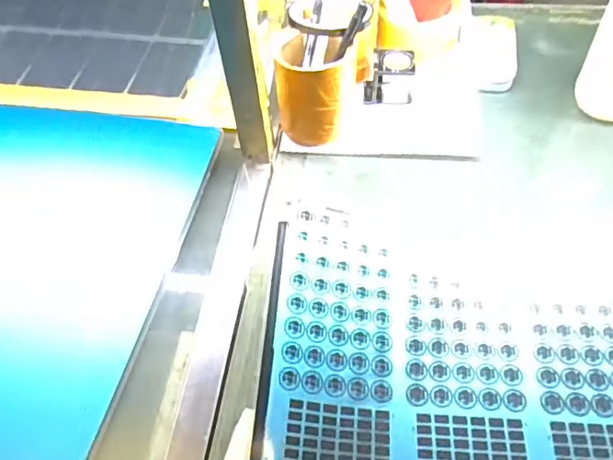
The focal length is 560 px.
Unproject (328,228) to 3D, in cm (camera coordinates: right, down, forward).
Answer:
(1.9, -0.1, 49.7)

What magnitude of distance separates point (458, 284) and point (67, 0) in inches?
25.71

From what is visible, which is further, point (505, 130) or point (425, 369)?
point (505, 130)

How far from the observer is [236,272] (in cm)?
51.5

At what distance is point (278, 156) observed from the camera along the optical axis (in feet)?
1.983

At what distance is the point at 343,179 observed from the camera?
58.0 centimetres

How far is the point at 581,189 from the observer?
0.567 m

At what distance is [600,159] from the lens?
59.0cm

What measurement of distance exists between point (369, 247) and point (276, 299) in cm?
10.4

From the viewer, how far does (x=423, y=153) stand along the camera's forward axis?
0.605 m

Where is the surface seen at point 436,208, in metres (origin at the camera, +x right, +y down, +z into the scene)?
(0.125, -0.021, 0.544)

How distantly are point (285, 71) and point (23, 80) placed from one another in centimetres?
35.0

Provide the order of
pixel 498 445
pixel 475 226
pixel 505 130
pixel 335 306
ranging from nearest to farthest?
1. pixel 498 445
2. pixel 335 306
3. pixel 475 226
4. pixel 505 130

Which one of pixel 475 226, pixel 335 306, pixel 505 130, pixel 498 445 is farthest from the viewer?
pixel 505 130

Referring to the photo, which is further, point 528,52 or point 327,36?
point 528,52

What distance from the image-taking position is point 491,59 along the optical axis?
654 mm

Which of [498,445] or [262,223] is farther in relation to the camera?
[262,223]

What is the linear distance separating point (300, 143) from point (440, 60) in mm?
203

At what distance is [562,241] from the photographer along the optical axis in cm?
52.3

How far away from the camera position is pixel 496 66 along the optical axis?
2.129 feet

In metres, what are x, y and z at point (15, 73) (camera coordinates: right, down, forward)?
(-0.357, -0.192, 0.690)

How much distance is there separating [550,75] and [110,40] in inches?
21.46

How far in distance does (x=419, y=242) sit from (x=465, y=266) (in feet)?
0.151
